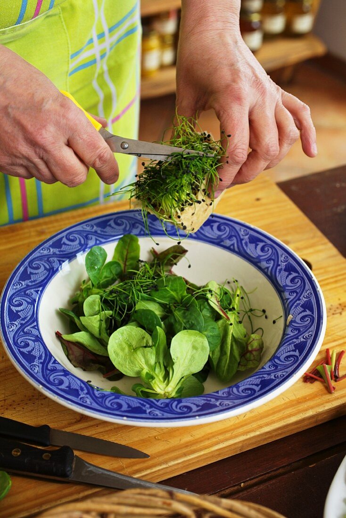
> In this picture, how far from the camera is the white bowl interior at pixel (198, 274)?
about 79.4 cm
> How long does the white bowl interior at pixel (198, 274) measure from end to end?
about 21.1 cm
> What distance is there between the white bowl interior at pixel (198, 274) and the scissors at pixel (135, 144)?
about 15.6 cm
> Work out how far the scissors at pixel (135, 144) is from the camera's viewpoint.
about 69.6 cm
